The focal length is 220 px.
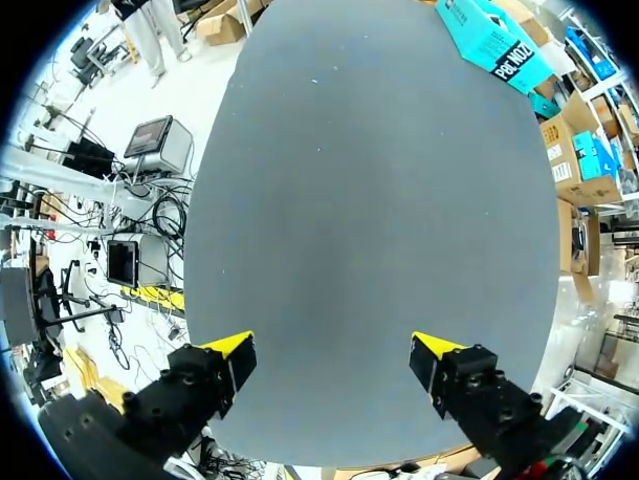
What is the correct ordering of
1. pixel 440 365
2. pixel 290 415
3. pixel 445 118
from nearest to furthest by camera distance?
pixel 440 365 → pixel 290 415 → pixel 445 118

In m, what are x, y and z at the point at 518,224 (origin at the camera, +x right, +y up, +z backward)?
(0.335, 0.032, -0.259)

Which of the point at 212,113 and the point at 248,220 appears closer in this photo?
the point at 248,220

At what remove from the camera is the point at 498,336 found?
0.25m

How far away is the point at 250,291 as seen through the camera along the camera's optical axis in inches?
9.98

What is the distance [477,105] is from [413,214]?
28.5cm

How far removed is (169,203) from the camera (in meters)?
0.91

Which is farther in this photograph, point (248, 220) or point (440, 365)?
point (248, 220)

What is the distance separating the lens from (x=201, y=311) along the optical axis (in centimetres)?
25.2

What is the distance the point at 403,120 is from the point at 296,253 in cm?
24.1

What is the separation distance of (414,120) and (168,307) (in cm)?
134.0

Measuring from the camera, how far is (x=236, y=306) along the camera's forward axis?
25.2cm

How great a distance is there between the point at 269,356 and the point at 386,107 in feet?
1.25

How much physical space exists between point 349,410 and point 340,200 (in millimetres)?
288

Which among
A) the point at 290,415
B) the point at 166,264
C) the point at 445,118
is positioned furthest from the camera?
the point at 166,264

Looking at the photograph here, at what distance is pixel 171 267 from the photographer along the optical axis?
91.1 cm

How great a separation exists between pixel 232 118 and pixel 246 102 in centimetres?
3.5

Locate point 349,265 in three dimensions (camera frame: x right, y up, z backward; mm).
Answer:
(35, -30, -255)

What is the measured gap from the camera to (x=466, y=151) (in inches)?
10.49

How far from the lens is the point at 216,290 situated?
0.25 meters

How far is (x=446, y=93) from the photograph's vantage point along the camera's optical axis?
0.902ft

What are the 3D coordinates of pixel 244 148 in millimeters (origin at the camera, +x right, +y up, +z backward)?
(-101, 124, -267)

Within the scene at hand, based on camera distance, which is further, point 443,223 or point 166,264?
point 166,264
